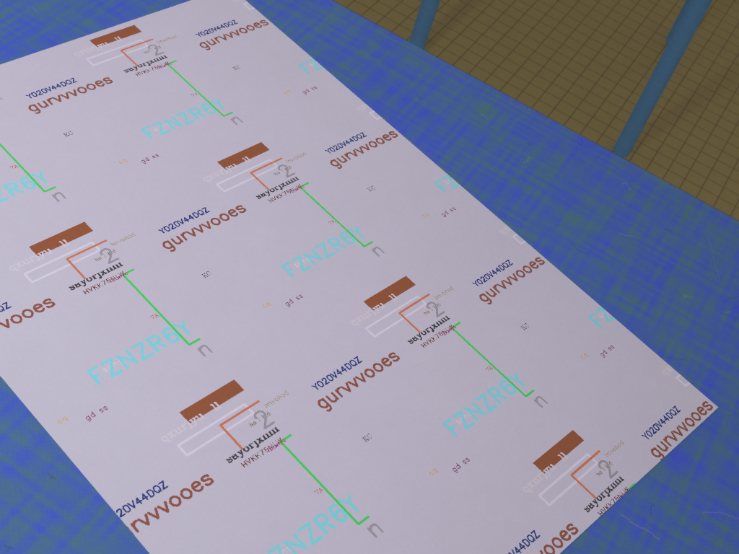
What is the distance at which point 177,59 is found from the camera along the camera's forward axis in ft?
1.653

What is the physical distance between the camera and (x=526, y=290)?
0.460 metres

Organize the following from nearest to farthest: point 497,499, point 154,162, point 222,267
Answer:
point 497,499, point 222,267, point 154,162

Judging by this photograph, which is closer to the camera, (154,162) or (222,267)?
(222,267)

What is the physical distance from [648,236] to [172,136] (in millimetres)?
209

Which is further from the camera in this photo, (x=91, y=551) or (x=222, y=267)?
(x=222, y=267)

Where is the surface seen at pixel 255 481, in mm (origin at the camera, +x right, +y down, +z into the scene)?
(-37, 67, 372)

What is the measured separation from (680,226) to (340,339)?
0.589 ft

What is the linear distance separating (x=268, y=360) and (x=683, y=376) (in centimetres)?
16.5

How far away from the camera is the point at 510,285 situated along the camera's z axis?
459 millimetres

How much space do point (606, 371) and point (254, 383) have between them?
0.453ft

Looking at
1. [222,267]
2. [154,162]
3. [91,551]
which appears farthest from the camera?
[154,162]

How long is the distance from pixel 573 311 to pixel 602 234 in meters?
0.052

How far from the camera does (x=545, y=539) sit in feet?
1.258

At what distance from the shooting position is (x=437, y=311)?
441mm

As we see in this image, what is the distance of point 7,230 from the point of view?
418 millimetres

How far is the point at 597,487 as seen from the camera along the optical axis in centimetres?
40.3

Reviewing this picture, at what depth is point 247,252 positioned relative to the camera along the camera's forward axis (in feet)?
1.437

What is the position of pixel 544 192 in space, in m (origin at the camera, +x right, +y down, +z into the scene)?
(0.077, -0.037, 0.502)

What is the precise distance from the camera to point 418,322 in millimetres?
435

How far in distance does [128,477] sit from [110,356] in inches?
1.89

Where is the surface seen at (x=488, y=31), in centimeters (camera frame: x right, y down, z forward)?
(21.0, -43.2, 200.6)

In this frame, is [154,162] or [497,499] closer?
[497,499]
